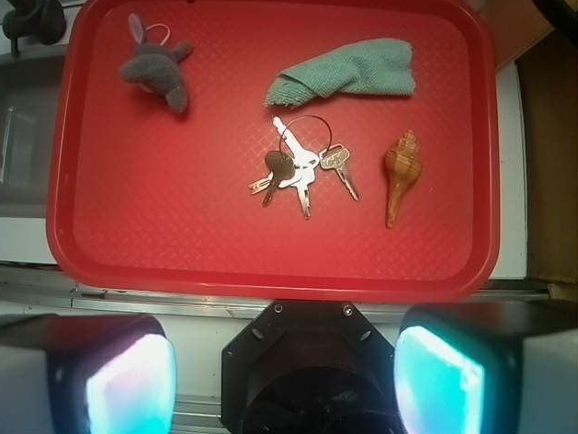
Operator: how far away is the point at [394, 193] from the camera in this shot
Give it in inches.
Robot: Depth: 10.9in.
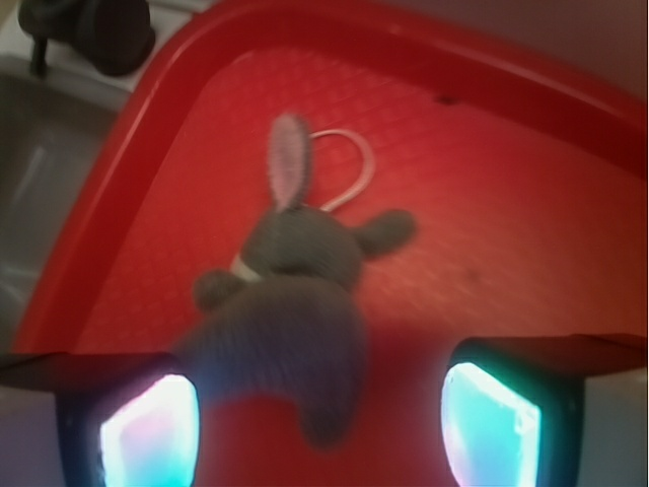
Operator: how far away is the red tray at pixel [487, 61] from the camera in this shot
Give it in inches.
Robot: Depth: 4.4in.
